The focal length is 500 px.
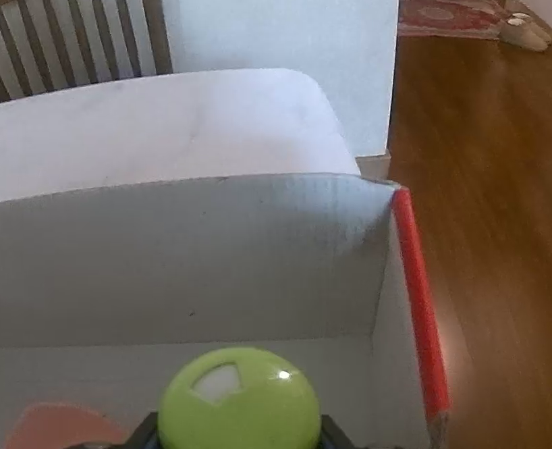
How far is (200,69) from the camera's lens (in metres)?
1.180

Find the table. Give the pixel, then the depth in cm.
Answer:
(52, 150), 40.7 cm

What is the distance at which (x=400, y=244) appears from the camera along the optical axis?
0.182 metres

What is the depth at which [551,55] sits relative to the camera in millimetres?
2128

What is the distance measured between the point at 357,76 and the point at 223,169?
96.7cm

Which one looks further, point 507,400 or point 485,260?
point 485,260

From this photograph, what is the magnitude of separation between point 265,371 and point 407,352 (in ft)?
0.215

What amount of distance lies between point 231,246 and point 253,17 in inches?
39.77

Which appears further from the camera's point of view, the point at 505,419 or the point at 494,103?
the point at 494,103

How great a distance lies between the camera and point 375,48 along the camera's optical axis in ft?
3.883

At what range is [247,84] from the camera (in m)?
0.453

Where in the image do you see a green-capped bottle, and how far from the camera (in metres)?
(238,431), 0.109 metres

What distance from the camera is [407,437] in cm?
15.9

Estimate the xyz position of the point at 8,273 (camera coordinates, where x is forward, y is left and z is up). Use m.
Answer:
(0.224, 0.133, -0.021)

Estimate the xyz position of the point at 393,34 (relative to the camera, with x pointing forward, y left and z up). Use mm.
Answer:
(1159, -289, 477)

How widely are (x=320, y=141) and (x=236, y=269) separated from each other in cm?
19.1

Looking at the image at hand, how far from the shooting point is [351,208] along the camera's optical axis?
0.202 metres

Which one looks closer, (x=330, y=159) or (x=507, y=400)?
(x=330, y=159)

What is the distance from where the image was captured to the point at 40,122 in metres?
0.442
